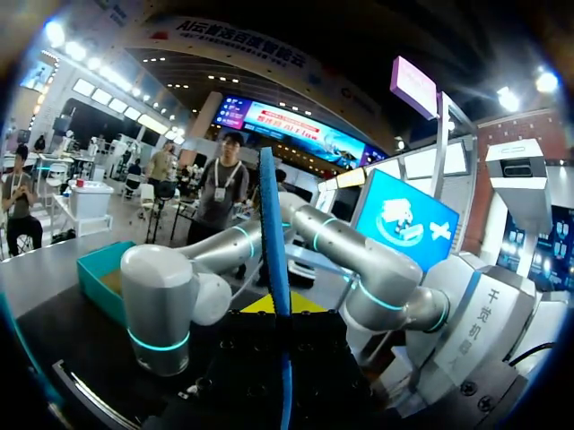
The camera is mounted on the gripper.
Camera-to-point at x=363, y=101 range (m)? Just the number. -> 4.66
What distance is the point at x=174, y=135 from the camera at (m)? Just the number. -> 6.04
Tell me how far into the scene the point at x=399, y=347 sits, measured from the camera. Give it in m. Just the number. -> 0.84
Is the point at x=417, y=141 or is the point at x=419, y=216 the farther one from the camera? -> point at x=417, y=141
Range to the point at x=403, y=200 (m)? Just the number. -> 1.38
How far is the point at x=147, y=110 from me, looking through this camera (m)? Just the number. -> 4.76
